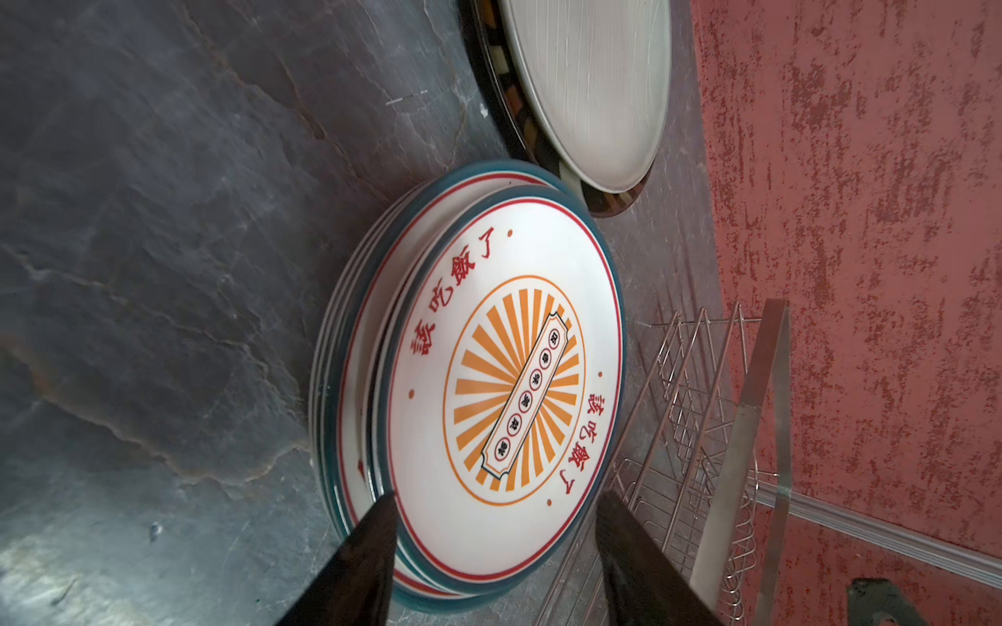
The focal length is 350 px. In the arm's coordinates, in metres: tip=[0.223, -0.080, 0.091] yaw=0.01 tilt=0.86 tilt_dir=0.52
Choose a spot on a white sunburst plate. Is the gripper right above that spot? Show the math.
White sunburst plate: at (499, 396)
Spot straight below the gripper: (400, 453)
Offset right in the picture: about 0.059 m
Offset up in the picture: about 0.004 m
Picture right, in the arm's axes = (cos(yaw), sin(yaw)) = (cos(0.01), sin(0.01)) = (1.000, 0.010)
Picture up, in the arm's axes = (-sin(yaw), cos(yaw)) = (-0.010, 1.000)
Move = offset right * picture right + offset up * picture up = 0.059 * (1.000, 0.010) + 0.004 * (-0.010, 1.000) = (0.059, 0.005) m
New position = tip + move = (0.223, -0.080) + (0.059, 0.005) = (0.282, -0.075) m
Length of the move = sqrt(0.059^2 + 0.005^2) = 0.059 m
Lined up (within 0.02 m)? 0.059 >= 0.02, so no
